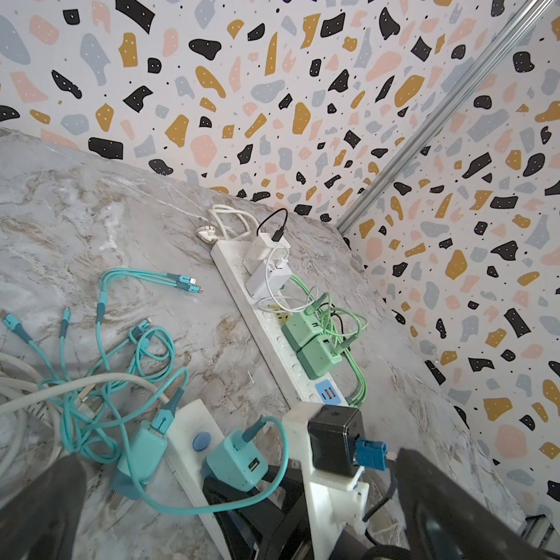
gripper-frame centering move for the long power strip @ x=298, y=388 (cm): 7.3 to the right and 19.8 down
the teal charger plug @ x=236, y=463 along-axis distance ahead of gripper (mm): 99
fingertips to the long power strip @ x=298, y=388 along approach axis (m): 0.245
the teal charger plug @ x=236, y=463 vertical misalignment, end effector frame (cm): 13.4 down
